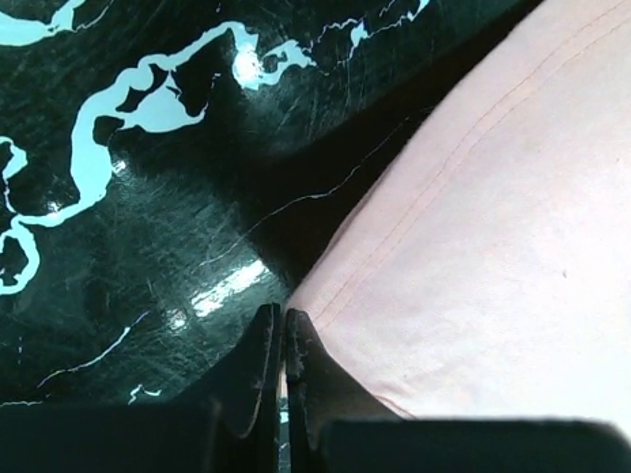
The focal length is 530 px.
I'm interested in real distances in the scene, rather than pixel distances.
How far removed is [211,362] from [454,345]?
0.098 m

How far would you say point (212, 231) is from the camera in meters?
0.177

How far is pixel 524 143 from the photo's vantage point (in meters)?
0.182

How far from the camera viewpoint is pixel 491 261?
0.200 m

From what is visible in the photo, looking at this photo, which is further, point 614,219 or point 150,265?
point 614,219

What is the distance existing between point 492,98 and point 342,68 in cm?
5.1

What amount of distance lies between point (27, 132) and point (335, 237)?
0.318ft

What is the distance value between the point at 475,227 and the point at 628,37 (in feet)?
0.251

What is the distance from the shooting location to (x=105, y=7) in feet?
0.436

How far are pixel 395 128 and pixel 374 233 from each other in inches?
1.36

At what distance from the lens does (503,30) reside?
0.164 meters

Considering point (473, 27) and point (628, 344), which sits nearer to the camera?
point (473, 27)

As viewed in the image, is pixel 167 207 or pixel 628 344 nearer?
pixel 167 207

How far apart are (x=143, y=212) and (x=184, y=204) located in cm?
1.3

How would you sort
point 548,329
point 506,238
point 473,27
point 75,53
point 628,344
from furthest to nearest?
point 628,344 → point 548,329 → point 506,238 → point 473,27 → point 75,53

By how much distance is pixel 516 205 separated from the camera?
0.192 metres

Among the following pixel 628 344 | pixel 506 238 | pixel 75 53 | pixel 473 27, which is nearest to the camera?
pixel 75 53

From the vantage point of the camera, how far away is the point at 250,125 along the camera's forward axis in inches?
6.31

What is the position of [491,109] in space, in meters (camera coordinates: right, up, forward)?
(0.056, 0.041, 0.173)

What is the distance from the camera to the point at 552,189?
0.194m

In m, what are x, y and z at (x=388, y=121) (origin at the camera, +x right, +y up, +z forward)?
(0.023, 0.037, 0.171)

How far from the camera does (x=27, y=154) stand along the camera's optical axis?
147 mm

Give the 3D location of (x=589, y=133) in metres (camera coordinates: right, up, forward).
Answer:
(0.095, 0.036, 0.188)
